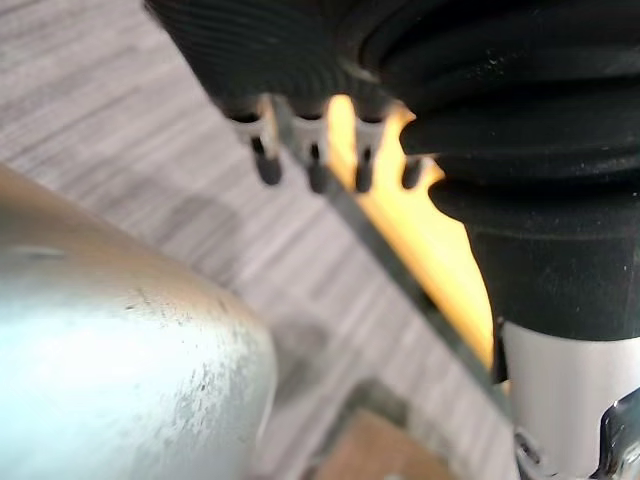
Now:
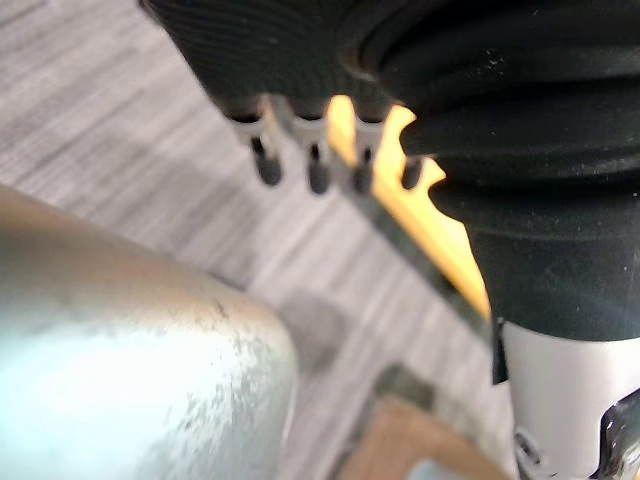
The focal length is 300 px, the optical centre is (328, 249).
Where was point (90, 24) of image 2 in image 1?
[93, 20]
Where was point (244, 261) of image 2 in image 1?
[225, 262]
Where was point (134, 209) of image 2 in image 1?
[117, 201]
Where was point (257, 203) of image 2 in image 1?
[239, 209]
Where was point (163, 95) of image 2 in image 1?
[159, 94]
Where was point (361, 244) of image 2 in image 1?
[344, 254]
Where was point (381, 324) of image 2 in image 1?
[359, 337]
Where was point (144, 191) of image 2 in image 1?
[129, 184]
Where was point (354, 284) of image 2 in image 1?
[334, 294]
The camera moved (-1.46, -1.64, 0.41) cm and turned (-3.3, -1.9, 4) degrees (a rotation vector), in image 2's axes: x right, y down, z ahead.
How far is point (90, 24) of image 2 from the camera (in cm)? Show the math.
In image 1: (93, 20)
Lens distortion: small
Corrected for the turn = (93, 20) rotated by (3.3, 1.9, -4) degrees = (83, 15)
Shift in y = 15 - 24 = -9 px, too small to triangulate
Depth ~ 47.9 cm
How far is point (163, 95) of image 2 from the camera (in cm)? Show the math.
In image 1: (159, 94)
Lens distortion: small
Corrected for the turn = (159, 94) rotated by (3.3, 1.9, -4) degrees = (156, 87)
Shift in y = 87 - 95 = -8 px, too small to triangulate
Depth ~ 51.8 cm
